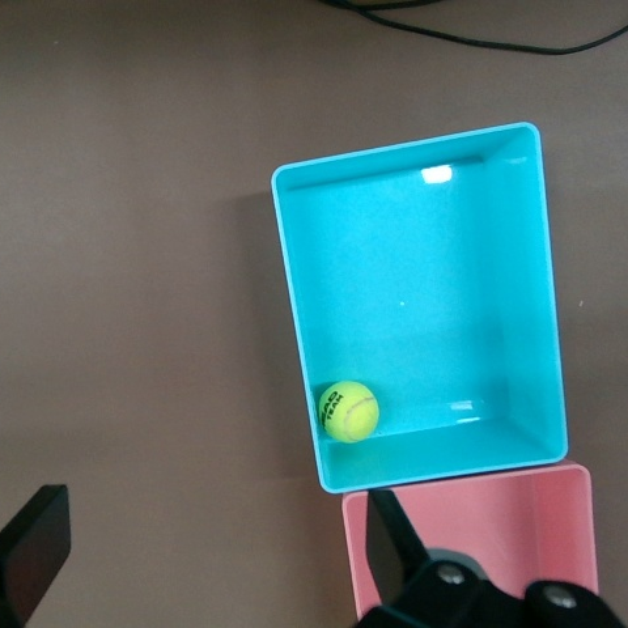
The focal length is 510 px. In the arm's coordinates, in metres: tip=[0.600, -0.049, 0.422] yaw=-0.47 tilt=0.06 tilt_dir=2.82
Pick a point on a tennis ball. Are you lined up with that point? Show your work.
Tennis ball: at (349, 412)
Spot straight below the gripper: (265, 322)
Gap right in the picture ≈ 0.089 m
Gap up in the picture ≈ -0.089 m
Picture right, in the arm's axes = (cos(yaw), sin(yaw)) = (cos(-0.47), sin(-0.47)) = (0.892, -0.453)
Picture up, in the arm's axes = (-sin(yaw), cos(yaw)) = (0.453, 0.892)
Move = gap right * picture right + gap up * picture up = 0.089 * (0.892, -0.453) + (-0.089) * (0.453, 0.892) = (0.039, -0.120) m
New position = tip + move = (0.600, -0.049) + (0.039, -0.120) = (0.639, -0.169) m
Length of the move = sqrt(0.039^2 + (-0.120)^2) = 0.126 m
Lined up (within 0.02 m)? 0.126 >= 0.02, so no
